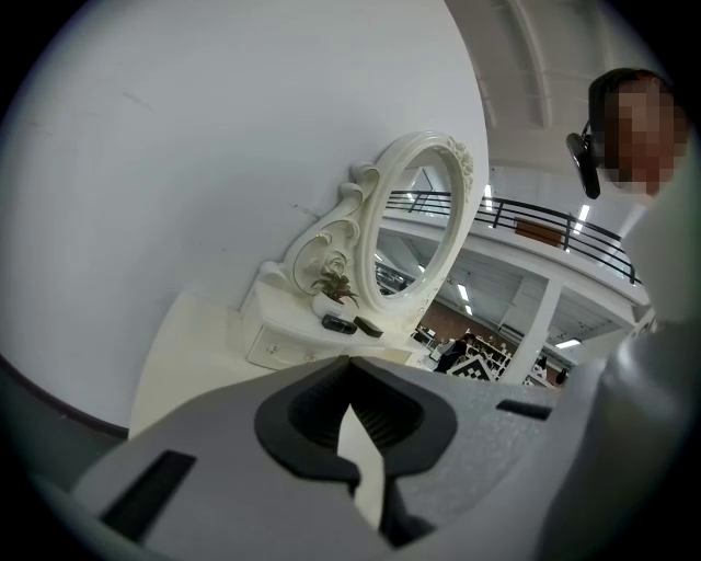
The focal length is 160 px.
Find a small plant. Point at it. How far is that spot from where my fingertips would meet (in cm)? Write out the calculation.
Where the fingertips would meet: pixel (360, 351), depth ≈ 11.0 cm
Small plant: pixel (334, 285), depth ≈ 30.3 cm
Ahead = object depth − fingertip depth = 30.3 − 11.0 = 19.3 cm
Right of the fingertips ≈ -3.6 cm
Down from the fingertips ≈ -3.7 cm
Total distance = √(ahead² + right² + down²) = √(19.3² + (-3.6)² + (-3.7)²) = 20.0 cm
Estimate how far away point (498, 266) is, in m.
2.230
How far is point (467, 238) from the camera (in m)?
2.538
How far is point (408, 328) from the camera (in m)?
0.701
